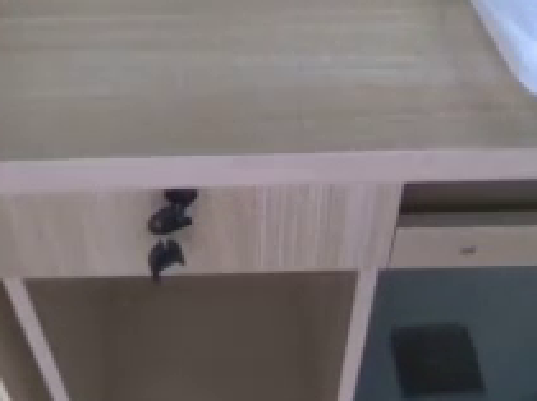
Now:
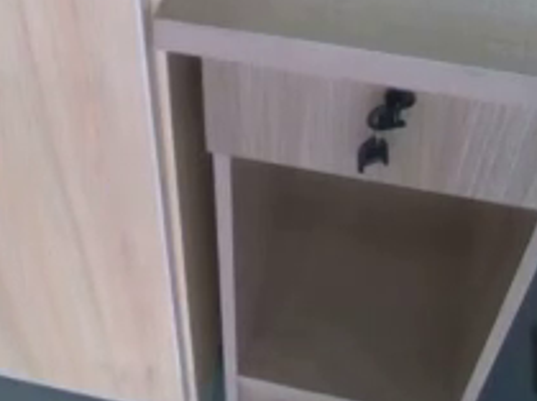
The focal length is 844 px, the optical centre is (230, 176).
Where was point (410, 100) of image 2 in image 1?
[192, 197]
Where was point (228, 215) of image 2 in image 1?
[37, 331]
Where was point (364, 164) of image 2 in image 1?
[159, 268]
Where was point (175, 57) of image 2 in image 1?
out of view
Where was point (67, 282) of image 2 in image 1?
out of view
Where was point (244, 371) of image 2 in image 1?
out of view
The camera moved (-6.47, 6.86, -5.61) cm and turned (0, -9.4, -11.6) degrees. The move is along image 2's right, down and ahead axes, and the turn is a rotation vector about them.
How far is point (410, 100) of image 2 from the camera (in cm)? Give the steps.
Same point in image 1: (192, 197)
Lens distortion: small
With the camera's turn undone = (192, 197) rotated by (0, 9.4, 11.6) degrees = (327, 203)
Disparity in y = 203 - 100 = 103 px
Pixels from centre = 203 - 176 = 27 px
Depth = (focal length * move down - pixels from centre * move ahead) / disparity = (844 * 6.86 - 27 * (-5.61)) / 103 = (5789.84 - (-151.47)) / 103 = 5941.31 / 103 = 57.7 cm
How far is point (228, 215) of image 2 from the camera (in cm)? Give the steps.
Same point in image 1: (37, 331)
Lens distortion: small
With the camera's turn undone = (37, 331) rotated by (0, 9.4, 11.6) degrees = (151, 300)
Disparity in y = 300 - 215 = 85 px
Pixels from centre = 300 - 176 = 124 px
Depth = (focal length * move down - pixels from centre * move ahead) / disparity = (844 * 6.86 - 124 * (-5.61)) / 85 = (5789.84 - (-695.64)) / 85 = 6485.48 / 85 = 76.3 cm
